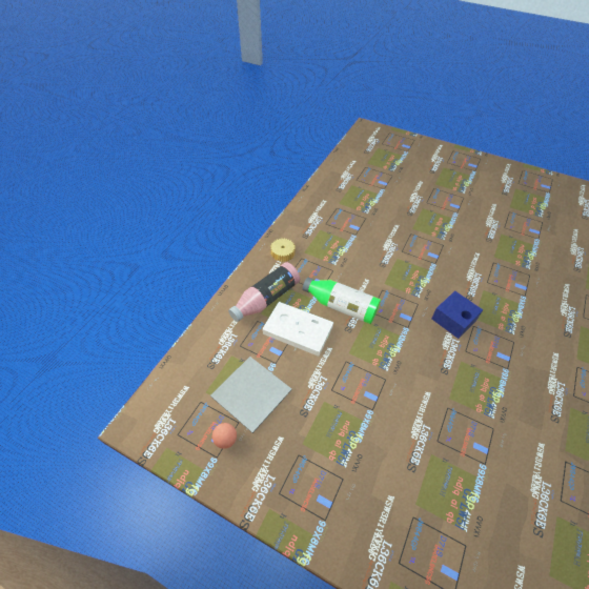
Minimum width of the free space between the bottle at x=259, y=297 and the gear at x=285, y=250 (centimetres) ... 3.6 cm
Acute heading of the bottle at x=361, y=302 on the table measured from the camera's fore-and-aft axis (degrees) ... 64 deg
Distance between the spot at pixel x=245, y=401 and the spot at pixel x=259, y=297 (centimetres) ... 20.3 cm
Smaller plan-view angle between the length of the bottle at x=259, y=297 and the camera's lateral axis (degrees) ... 45 deg
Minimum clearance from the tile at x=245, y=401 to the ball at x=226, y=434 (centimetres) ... 1.9 cm
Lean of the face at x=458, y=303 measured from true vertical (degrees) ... 90 deg
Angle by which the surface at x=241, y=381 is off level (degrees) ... 0 deg
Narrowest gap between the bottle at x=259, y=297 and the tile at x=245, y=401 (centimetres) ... 7.5 cm
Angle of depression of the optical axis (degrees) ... 52 deg
